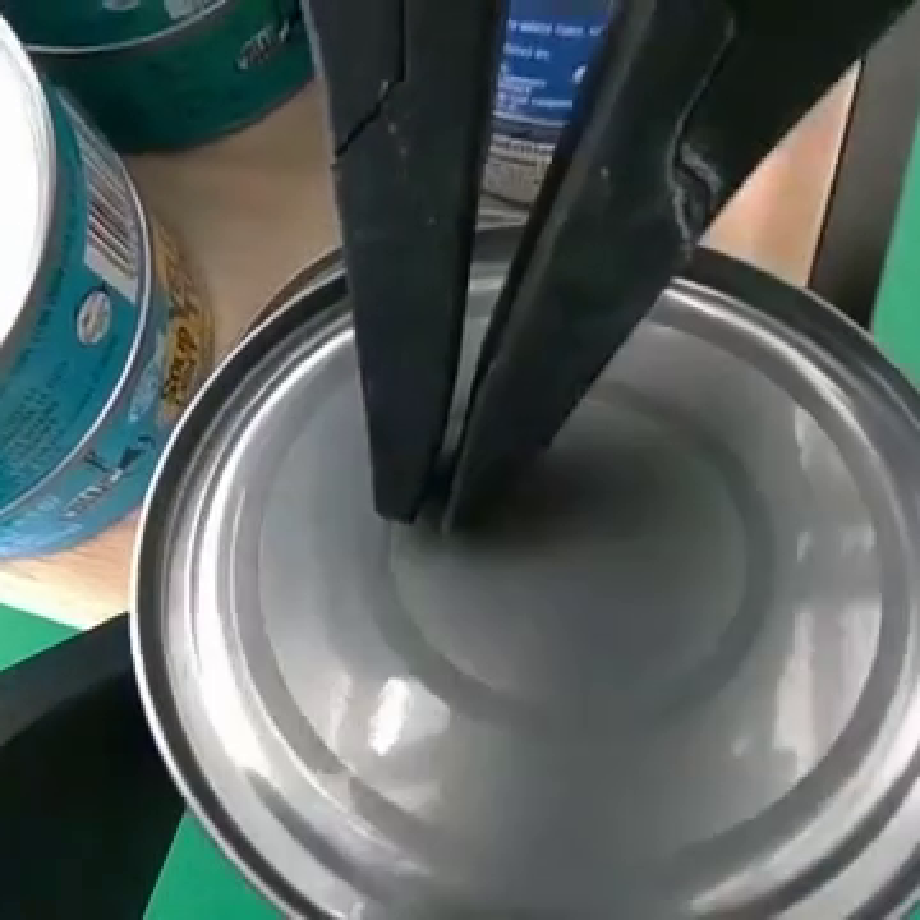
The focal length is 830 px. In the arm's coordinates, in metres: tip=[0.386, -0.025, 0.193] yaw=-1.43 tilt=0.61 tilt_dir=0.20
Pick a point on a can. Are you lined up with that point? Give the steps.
Can: at (637, 704)
Going straight down, the gripper lands at: (554, 613)
Gap right in the picture ≈ 0.006 m
Gap up in the picture ≈ -0.011 m
Picture right, in the arm's axes = (cos(yaw), sin(yaw)) = (cos(-1.43), sin(-1.43)) = (0.140, -0.990)
Picture up, in the arm's axes = (-sin(yaw), cos(yaw)) = (0.990, 0.140)
Move = gap right × picture right + gap up × picture up = 0.006 × (0.140, -0.990) + (-0.011) × (0.990, 0.140) = (-0.010, -0.007) m
Target = tip + move = (0.386, -0.025) + (-0.010, -0.007) = (0.376, -0.032) m
Length of the move = √((-0.010)² + (-0.007)²) = 0.012 m
Lined up (within 0.02 m)? 0.012 < 0.02, so yes
